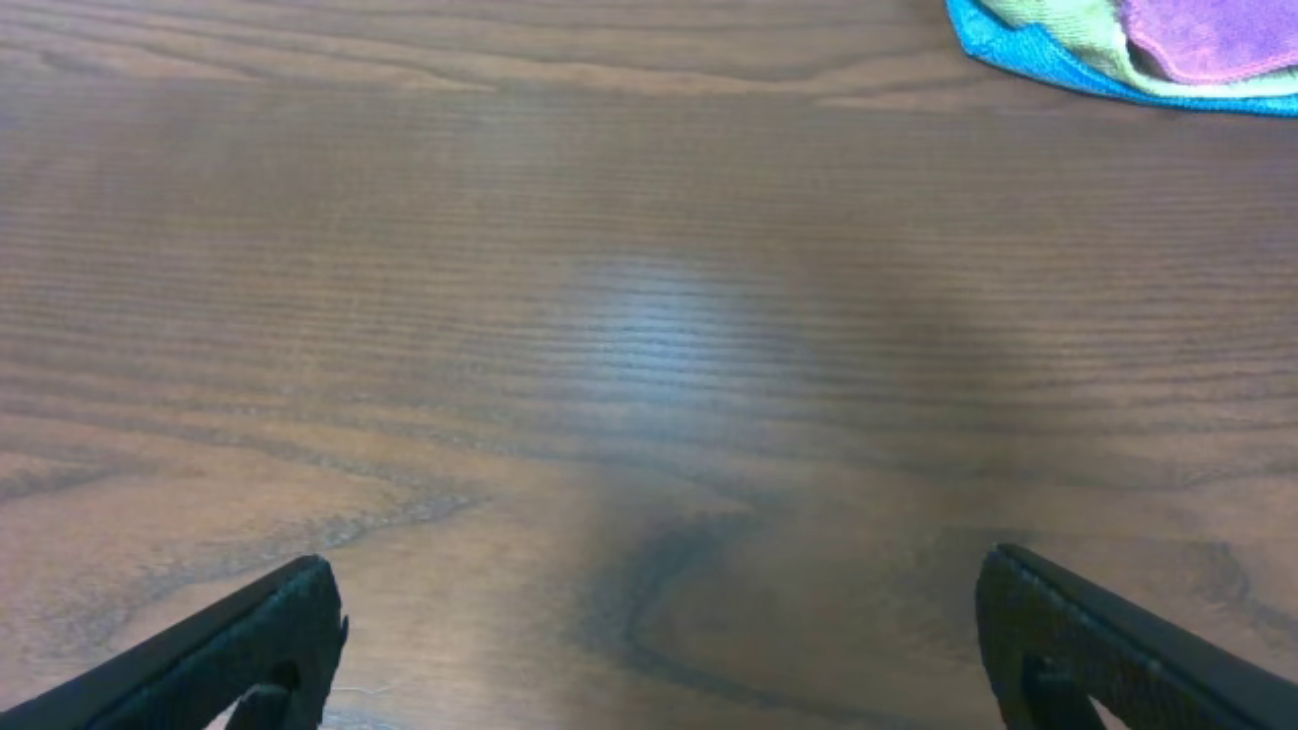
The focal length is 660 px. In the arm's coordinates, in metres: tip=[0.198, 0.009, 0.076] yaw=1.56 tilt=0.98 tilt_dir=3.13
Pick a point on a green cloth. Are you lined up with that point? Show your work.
Green cloth: pixel (1088, 37)
Spot straight below the gripper: (641, 675)
Error right in the picture ~ 0.179 m
Error up in the picture ~ 0.230 m
Picture right, in the arm's axes = (cos(yaw), sin(yaw)) = (cos(1.56), sin(1.56)) = (0.011, 1.000)
Picture up, in the arm's axes = (-sin(yaw), cos(yaw)) = (-1.000, 0.011)
Move = error right * picture right + error up * picture up = 0.179 * (0.011, 1.000) + 0.230 * (-1.000, 0.011) = (-0.228, 0.182) m
Goal = tip + move = (0.198, 0.009) + (-0.228, 0.182) = (-0.030, 0.191) m
Distance to move = sqrt((-0.228)**2 + 0.182**2) = 0.292 m
Lined up (within 0.02 m)? 0.292 >= 0.02, so no
